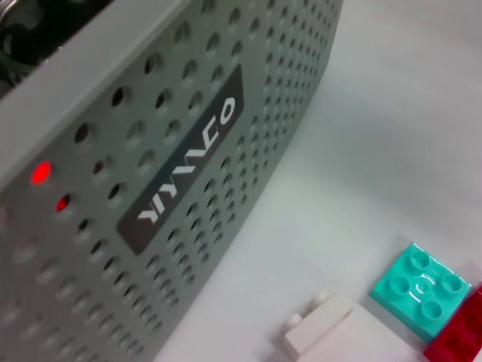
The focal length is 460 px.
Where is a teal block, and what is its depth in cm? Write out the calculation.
Position in the image: (419, 288)
Opposite edges: (398, 318), (442, 265)
Apparent size = √((442 - 398)² + (318 - 265)²) = 69 px
True size ≈ 3.1 cm
Distance = focal length · true size / apparent size = 460 · 3.1 / 69 = 20.7 cm
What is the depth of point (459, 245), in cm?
22.2
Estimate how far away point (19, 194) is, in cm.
7.6
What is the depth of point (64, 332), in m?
0.110
